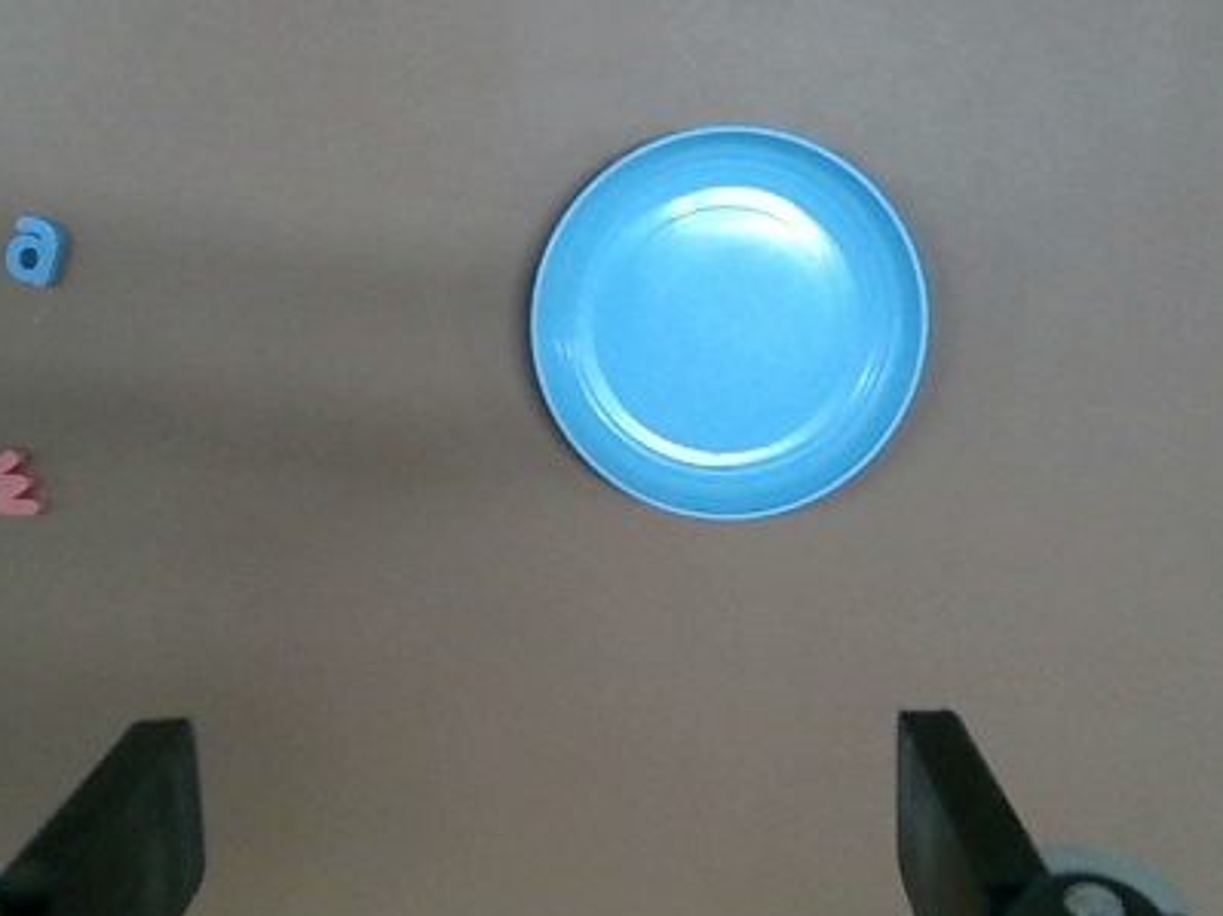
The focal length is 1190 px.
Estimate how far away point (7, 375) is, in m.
0.609
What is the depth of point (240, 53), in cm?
59.2
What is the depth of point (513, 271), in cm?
60.8
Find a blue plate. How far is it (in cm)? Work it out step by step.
Pixel: (727, 286)
Endpoints: (641, 499), (816, 148)
Size in pixels = √((816 − 641)² + (499 − 148)²) = 392 px
Actual size ≈ 19.7 cm
Depth = focal length × actual size ÷ size in pixels = 1190 × 19.7 ÷ 392 = 59.8 cm
